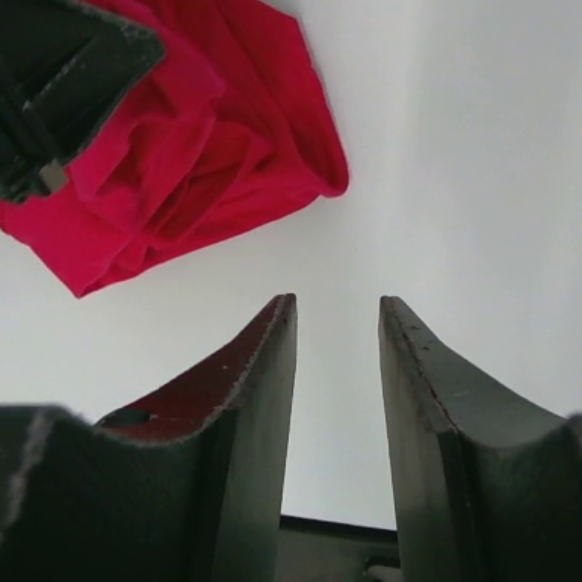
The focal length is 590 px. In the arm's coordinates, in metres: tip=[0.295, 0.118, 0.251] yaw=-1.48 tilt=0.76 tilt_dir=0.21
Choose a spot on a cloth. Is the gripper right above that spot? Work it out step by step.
Cloth: pixel (221, 142)
Going straight down, the gripper lands at: (382, 213)
Gap right in the picture ≈ -0.097 m
Gap up in the picture ≈ 0.045 m
Picture right, in the arm's axes = (cos(yaw), sin(yaw)) = (cos(-1.48), sin(-1.48)) = (0.091, -0.996)
Picture up, in the arm's axes = (-sin(yaw), cos(yaw)) = (0.996, 0.091)
Move = gap right × picture right + gap up × picture up = -0.097 × (0.091, -0.996) + 0.045 × (0.996, 0.091) = (0.036, 0.101) m
New position = tip + move = (0.295, 0.118) + (0.036, 0.101) = (0.331, 0.219) m
Length of the move = √(0.036² + 0.101²) = 0.107 m
Lined up (within 0.02 m)? 0.107 ≥ 0.02, so no
